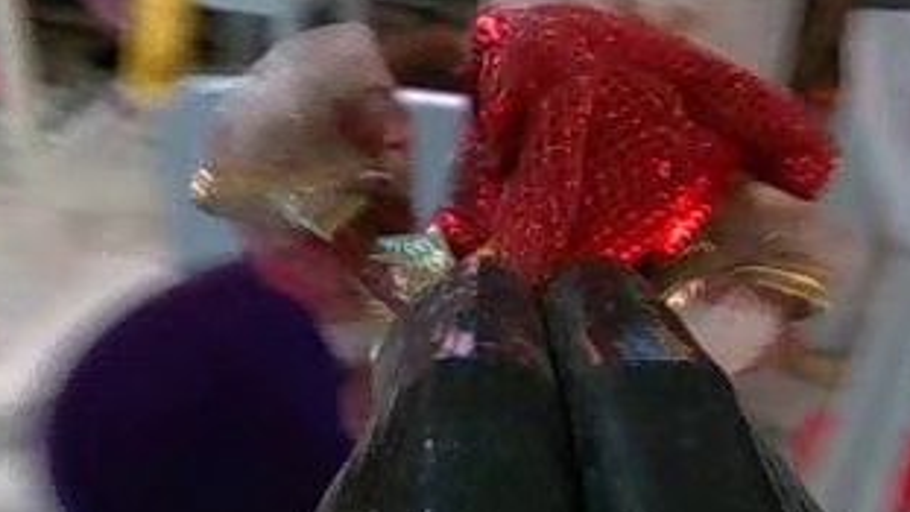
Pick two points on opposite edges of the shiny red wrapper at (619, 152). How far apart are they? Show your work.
Real size ≈ 3.7 cm
Endpoints: (471, 123), (821, 192)
Size in the image = √((821 − 471)² + (192 − 123)²) = 357 px
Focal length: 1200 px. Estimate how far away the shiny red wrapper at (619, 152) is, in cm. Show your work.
Depth = focal length × real size / size in the image = 1200 × 3.7 / 357 = 12.4 cm
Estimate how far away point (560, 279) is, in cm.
9.7
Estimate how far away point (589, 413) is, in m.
0.071
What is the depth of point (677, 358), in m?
0.075
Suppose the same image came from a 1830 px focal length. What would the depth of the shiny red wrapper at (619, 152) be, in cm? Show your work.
Depth = focal length × real size / size in the image = 1830 × 3.7 / 357 = 19.0 cm
